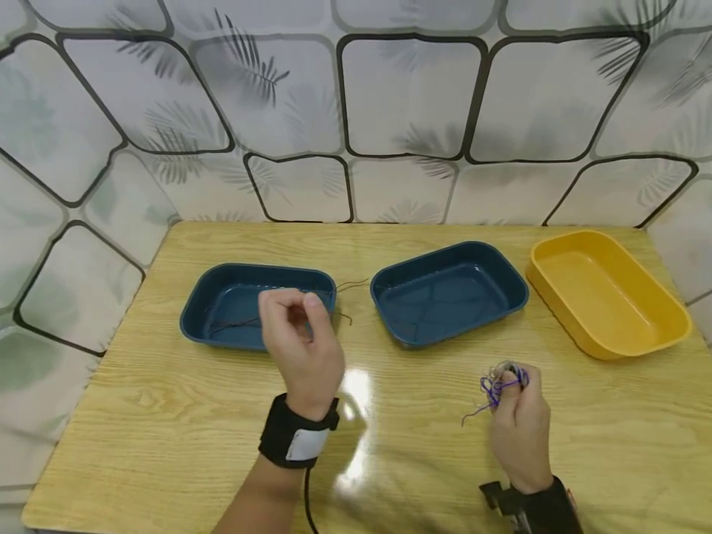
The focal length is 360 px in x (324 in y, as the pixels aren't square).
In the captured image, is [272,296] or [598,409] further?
[598,409]

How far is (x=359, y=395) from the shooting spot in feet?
1.81

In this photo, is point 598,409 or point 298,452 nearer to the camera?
point 298,452

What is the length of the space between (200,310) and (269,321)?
336 millimetres

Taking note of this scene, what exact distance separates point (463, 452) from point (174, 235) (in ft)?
2.35

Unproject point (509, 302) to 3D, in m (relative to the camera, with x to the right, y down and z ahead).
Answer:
(0.266, 0.069, 0.611)

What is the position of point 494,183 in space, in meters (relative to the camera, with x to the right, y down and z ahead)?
(0.251, -0.168, 0.638)

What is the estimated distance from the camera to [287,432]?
0.34 metres

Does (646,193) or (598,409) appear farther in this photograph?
(646,193)

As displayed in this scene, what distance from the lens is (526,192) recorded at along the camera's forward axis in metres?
0.65

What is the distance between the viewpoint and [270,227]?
786 millimetres

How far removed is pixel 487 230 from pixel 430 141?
0.26 m

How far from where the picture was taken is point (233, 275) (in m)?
0.66

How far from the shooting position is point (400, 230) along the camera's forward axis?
747mm

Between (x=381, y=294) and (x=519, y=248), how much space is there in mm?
292

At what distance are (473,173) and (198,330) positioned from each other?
562 mm

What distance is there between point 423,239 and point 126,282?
0.57 metres

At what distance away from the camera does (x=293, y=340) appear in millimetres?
330

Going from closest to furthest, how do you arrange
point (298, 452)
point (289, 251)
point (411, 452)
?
1. point (298, 452)
2. point (411, 452)
3. point (289, 251)

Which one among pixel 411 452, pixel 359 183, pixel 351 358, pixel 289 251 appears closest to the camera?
pixel 411 452

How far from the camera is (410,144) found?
579 mm

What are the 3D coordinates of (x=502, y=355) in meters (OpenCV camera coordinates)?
(0.245, 0.164, 0.589)

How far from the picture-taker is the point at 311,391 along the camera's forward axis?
0.33 metres
